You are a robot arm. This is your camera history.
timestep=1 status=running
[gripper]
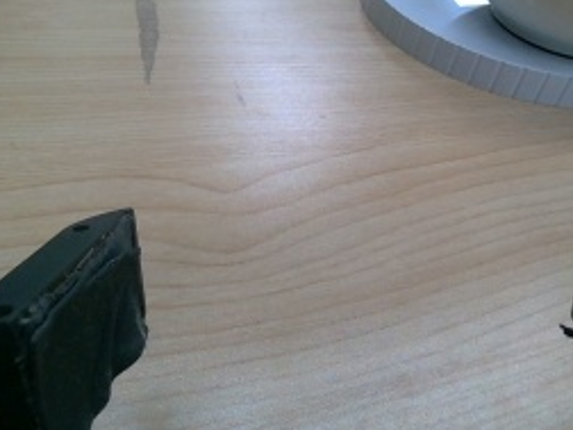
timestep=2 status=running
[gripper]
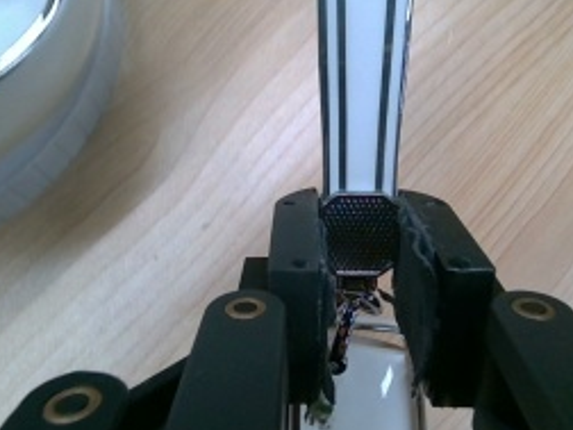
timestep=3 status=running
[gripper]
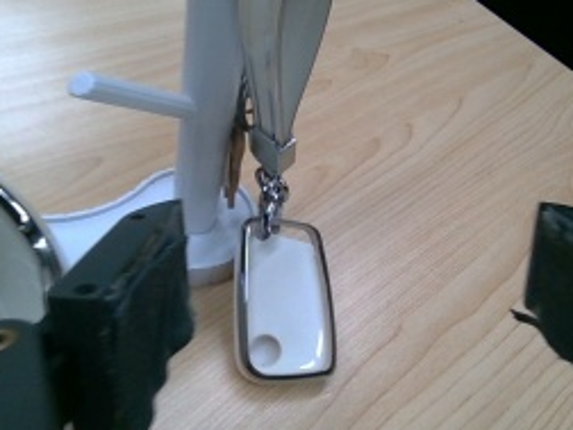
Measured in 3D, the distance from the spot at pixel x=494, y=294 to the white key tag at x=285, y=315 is 12.4 cm.
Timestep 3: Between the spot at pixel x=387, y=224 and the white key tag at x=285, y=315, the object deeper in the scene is the spot at pixel x=387, y=224.
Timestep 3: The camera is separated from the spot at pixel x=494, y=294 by 25.6 cm.
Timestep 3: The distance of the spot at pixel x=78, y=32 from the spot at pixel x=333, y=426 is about 26.8 cm.
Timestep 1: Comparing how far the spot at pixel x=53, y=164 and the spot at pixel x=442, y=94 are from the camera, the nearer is the spot at pixel x=53, y=164.
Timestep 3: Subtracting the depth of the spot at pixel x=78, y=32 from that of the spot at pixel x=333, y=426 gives -11.3 cm.
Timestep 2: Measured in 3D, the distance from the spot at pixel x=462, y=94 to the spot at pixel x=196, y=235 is 11.4 cm.
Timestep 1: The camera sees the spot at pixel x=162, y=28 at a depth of 23.3 cm.
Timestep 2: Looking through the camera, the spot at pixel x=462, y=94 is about 19.0 cm away.
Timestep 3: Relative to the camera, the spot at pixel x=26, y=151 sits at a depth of 24.3 cm.
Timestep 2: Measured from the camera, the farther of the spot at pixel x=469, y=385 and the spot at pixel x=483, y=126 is the spot at pixel x=483, y=126.
